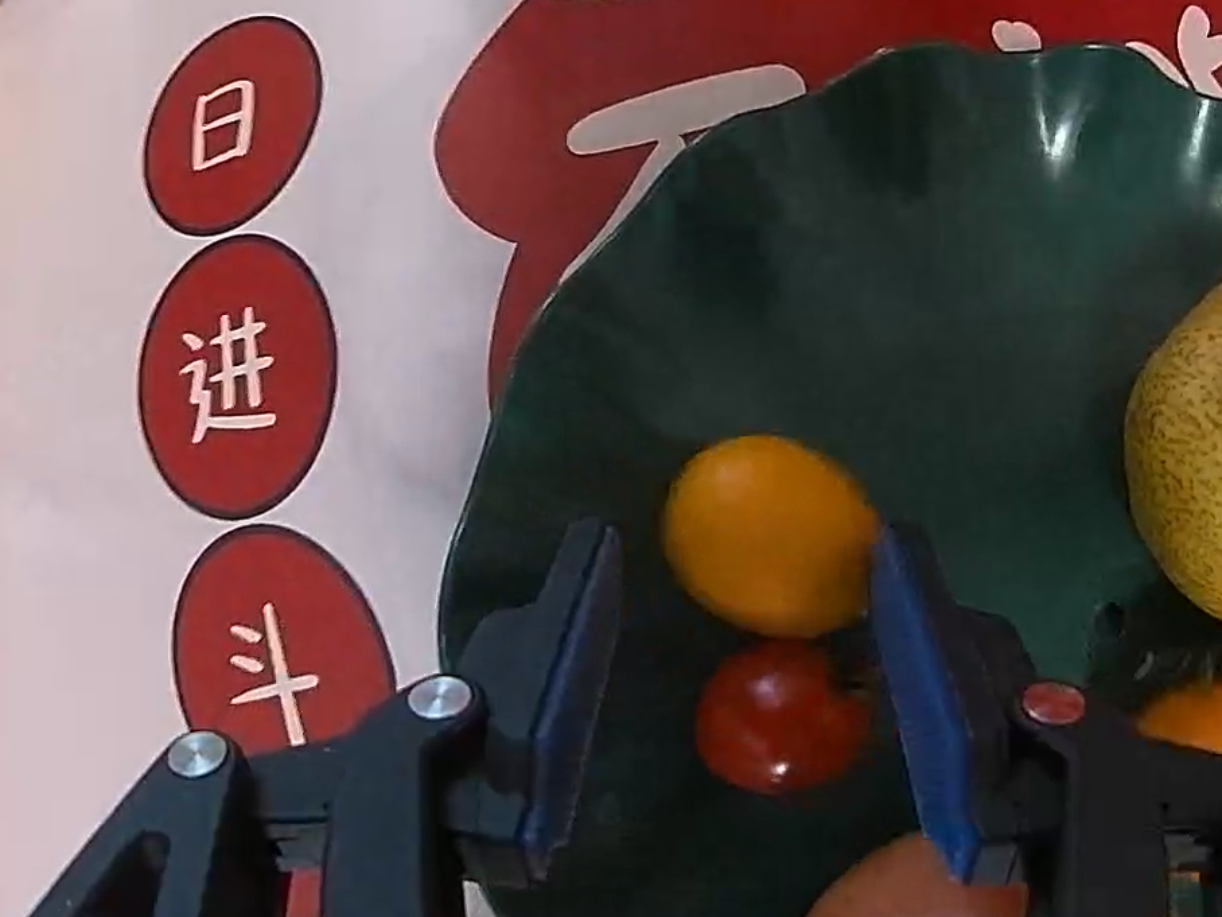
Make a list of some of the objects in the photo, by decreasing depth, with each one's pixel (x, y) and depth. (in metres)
1. red tomato: [777, 717], 0.120 m
2. orange fruit: [769, 535], 0.113 m

